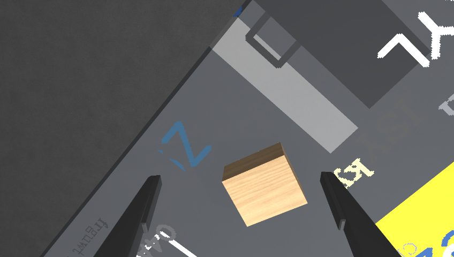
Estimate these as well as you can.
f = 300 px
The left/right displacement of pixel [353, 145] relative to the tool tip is 0.053 m right.
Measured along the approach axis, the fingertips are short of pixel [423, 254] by 0.009 m.
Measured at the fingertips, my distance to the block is 0.017 m.
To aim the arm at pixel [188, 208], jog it 0.025 m left and 0.038 m down.
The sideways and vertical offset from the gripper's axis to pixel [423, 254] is 0.096 m right and 0.058 m down.
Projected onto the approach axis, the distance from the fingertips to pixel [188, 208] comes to 0.020 m.
